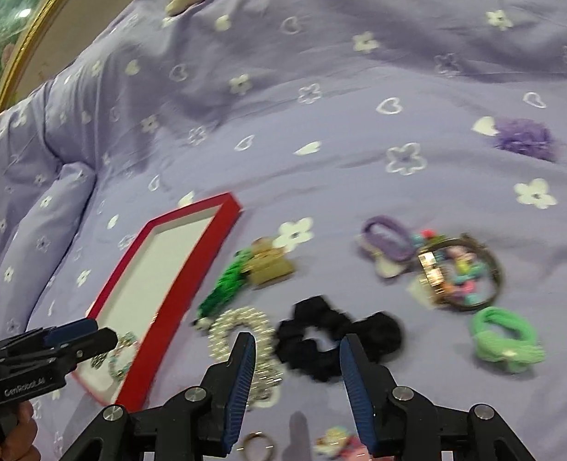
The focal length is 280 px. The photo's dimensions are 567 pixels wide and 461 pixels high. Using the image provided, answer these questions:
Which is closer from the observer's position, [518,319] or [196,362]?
[518,319]

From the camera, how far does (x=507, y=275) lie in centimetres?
15.6

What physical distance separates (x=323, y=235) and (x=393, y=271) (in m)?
0.08

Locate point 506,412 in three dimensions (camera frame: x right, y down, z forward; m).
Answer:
(0.124, 0.095, 0.094)

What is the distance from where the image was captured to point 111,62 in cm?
50.8

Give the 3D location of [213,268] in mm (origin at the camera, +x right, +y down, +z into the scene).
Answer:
(-79, 41, 310)

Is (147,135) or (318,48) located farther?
(147,135)

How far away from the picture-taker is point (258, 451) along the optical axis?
14.0 centimetres

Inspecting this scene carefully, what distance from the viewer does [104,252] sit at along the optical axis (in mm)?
509

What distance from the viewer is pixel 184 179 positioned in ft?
1.72

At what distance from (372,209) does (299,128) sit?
22.6 cm

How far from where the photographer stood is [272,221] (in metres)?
0.32

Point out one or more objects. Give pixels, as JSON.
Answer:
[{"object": "black scrunchie", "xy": [333, 343]}]

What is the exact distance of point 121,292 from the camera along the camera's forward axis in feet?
1.28

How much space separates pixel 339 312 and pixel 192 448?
14.7 centimetres

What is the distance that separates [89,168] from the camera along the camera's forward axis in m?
0.74

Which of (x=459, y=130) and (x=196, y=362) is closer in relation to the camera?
(x=196, y=362)

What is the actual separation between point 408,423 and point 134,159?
2.434 feet
